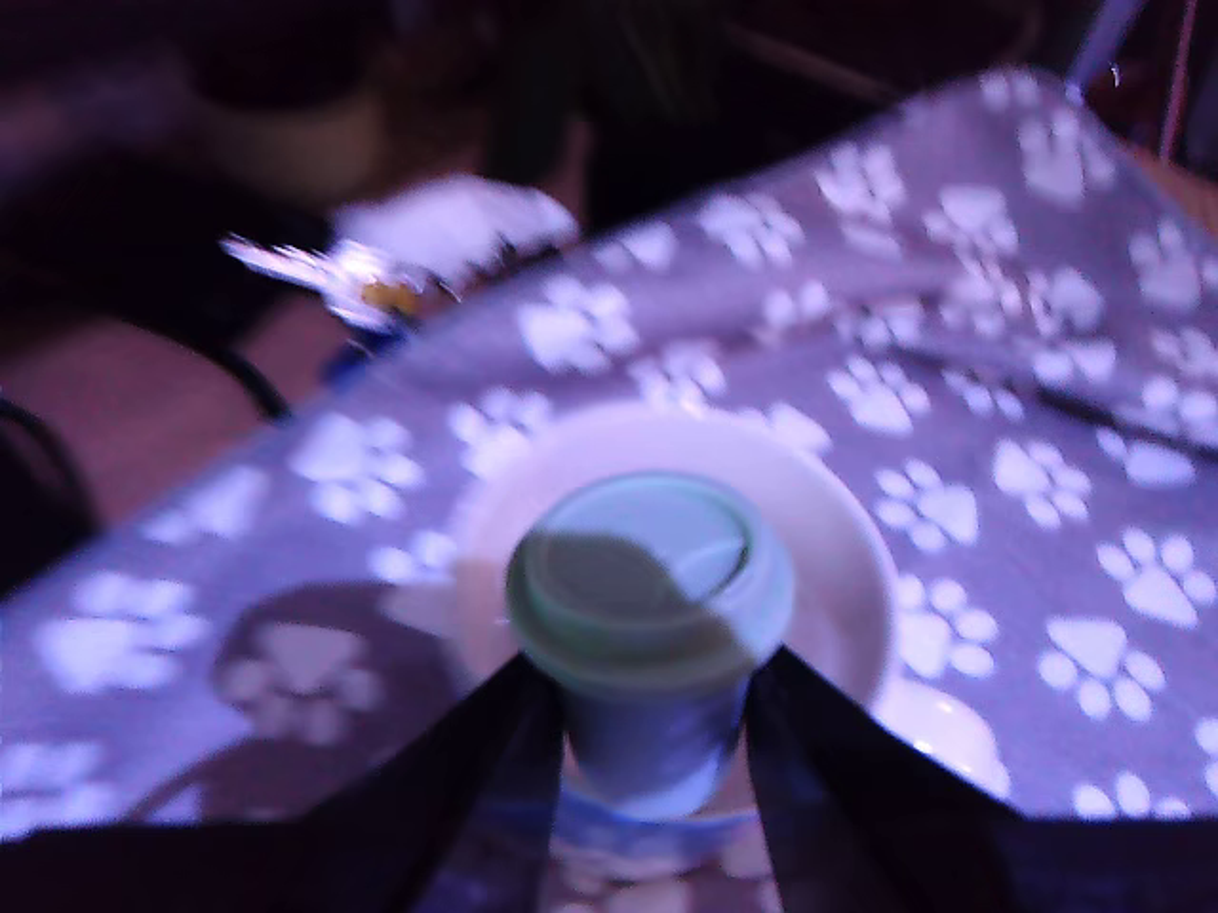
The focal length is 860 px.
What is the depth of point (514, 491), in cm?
16.7
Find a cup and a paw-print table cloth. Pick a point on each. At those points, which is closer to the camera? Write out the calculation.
Cup: at (653, 584), depth: about 10.0 cm
Paw-print table cloth: at (217, 664), depth: about 20.9 cm
Depths: 10.0 < 20.9
Answer: cup
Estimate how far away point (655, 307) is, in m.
0.257
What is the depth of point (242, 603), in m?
0.218
